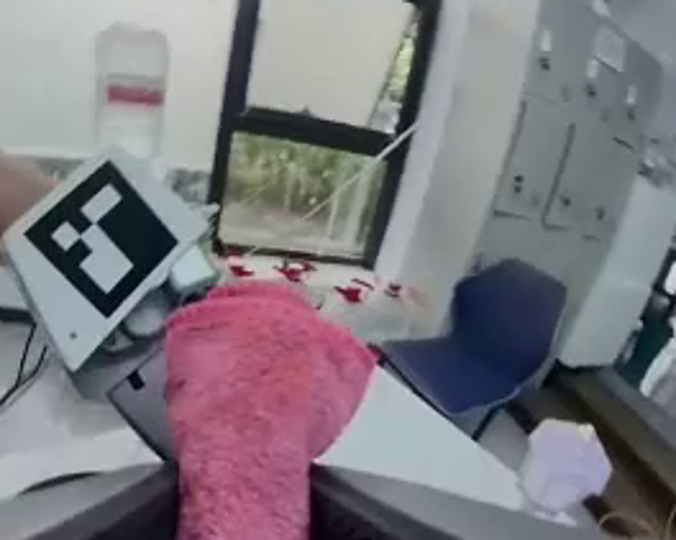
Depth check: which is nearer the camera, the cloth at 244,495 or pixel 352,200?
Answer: The cloth at 244,495.
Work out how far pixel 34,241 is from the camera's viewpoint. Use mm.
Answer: That's 122 mm.
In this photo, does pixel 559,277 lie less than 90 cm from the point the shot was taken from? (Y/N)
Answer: N
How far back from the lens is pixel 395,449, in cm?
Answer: I'd estimate 50 cm.
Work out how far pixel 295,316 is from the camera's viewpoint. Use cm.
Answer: It's 10 cm away.
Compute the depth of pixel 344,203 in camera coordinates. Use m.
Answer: It's 2.15 m away.
